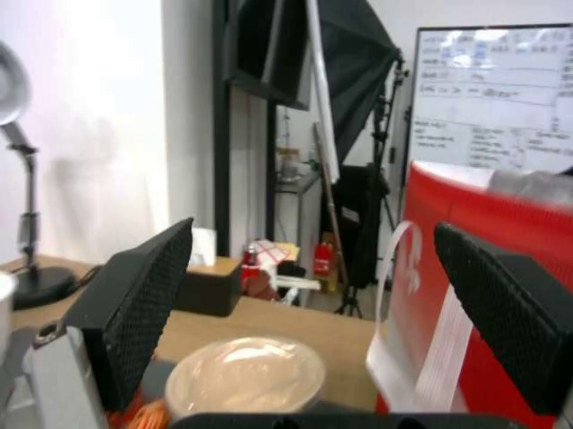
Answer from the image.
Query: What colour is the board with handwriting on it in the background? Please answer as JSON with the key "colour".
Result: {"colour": "white"}
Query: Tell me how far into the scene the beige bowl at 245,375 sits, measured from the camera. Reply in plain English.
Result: 42.7 centimeters from the camera.
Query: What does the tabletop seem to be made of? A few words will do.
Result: Wood, or something wood-like
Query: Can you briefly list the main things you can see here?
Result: Table, bowl, bag, lamp, whiteboard, tripod stand, black gripper fingers
